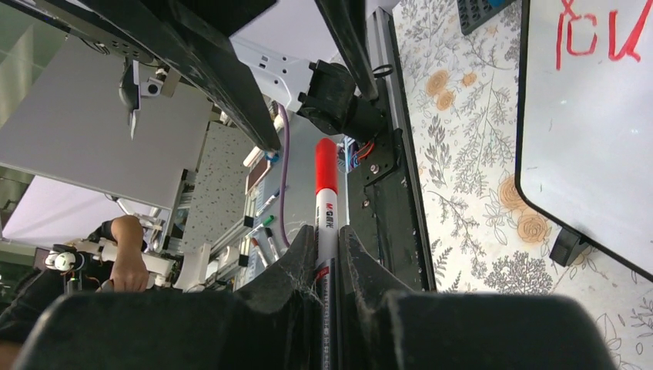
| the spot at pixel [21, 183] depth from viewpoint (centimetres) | 255 |
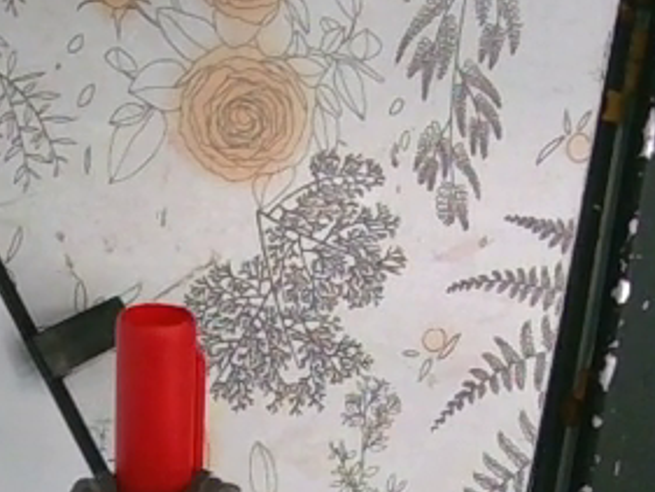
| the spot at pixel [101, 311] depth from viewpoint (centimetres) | 27 |
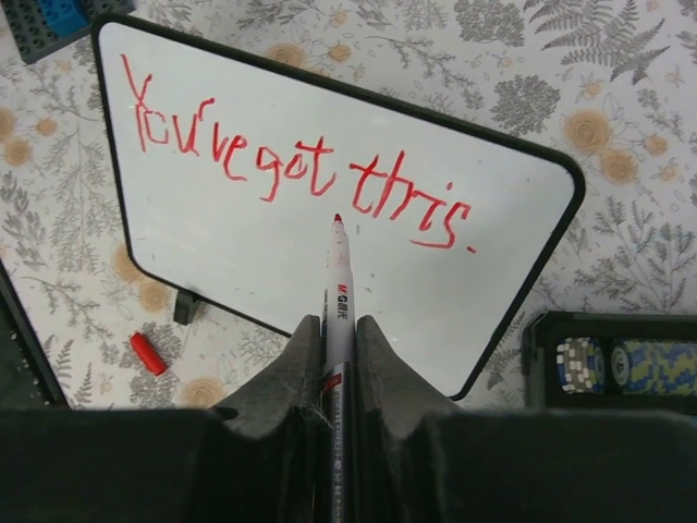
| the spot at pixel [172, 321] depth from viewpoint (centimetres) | 42 |
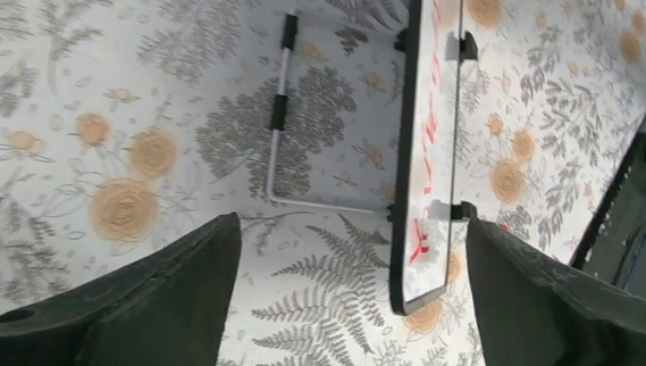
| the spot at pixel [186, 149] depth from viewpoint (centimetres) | 34 |
